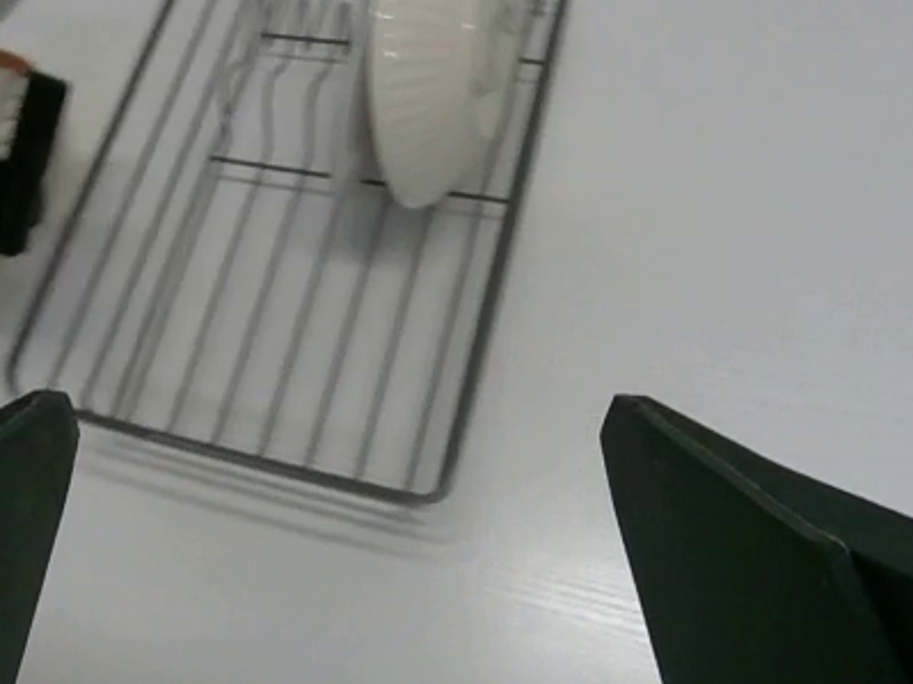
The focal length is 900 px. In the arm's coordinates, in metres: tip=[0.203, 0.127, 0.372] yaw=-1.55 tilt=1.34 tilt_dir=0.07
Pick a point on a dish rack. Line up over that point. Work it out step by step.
Dish rack: at (241, 307)
Going straight down, the gripper lands at: (507, 644)
Gap right in the picture: about -0.151 m
Gap up in the picture: about 0.209 m
Picture right, in the arm's axes = (cos(yaw), sin(yaw)) = (cos(-1.55), sin(-1.55)) = (0.021, -1.000)
Picture up, in the arm's axes = (-sin(yaw), cos(yaw)) = (1.000, 0.021)
Move = gap right * picture right + gap up * picture up = -0.151 * (0.021, -1.000) + 0.209 * (1.000, 0.021) = (0.206, 0.155) m
Goal = tip + move = (0.203, 0.127) + (0.206, 0.155) = (0.409, 0.282) m
Length of the move = sqrt(0.206^2 + 0.155^2) = 0.258 m
Lined up to begin with (within 0.02 m)? 0.258 >= 0.02, so no
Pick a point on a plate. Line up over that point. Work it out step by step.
Plate: at (449, 3)
Going straight down, the gripper lands at: (507, 644)
Gap right in the picture: about 0.013 m (as if seen from straight overhead; perspective puts the point's pixel left of the landing spot)
Gap up in the picture: about 0.273 m
Picture right, in the arm's axes = (cos(yaw), sin(yaw)) = (cos(-1.55), sin(-1.55)) = (0.021, -1.000)
Picture up, in the arm's axes = (-sin(yaw), cos(yaw)) = (1.000, 0.021)
Move = gap right * picture right + gap up * picture up = 0.013 * (0.021, -1.000) + 0.273 * (1.000, 0.021) = (0.273, -0.007) m
Goal = tip + move = (0.203, 0.127) + (0.273, -0.007) = (0.476, 0.120) m
Length of the move = sqrt(0.273^2 + (-0.007)^2) = 0.273 m
Lined up to begin with (within 0.02 m)? 0.273 >= 0.02, so no
